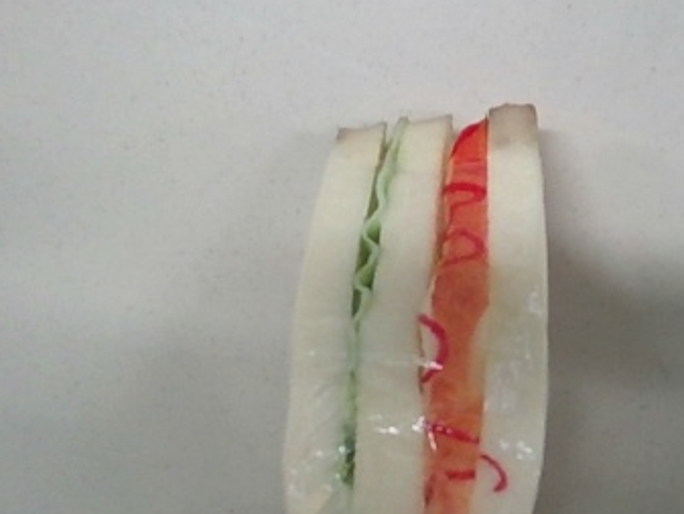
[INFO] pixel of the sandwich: (423, 409)
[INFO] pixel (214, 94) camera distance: 21.4 centimetres.
